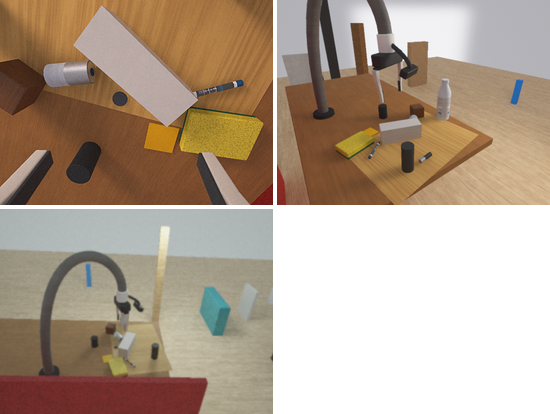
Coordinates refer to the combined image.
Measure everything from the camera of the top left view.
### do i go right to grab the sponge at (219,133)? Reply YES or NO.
YES

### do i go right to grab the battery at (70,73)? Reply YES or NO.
NO

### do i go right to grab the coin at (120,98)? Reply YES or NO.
NO

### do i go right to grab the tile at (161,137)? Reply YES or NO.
YES

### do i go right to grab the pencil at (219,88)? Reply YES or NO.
YES

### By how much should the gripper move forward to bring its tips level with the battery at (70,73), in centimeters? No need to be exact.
Around 13 centimeters to go.

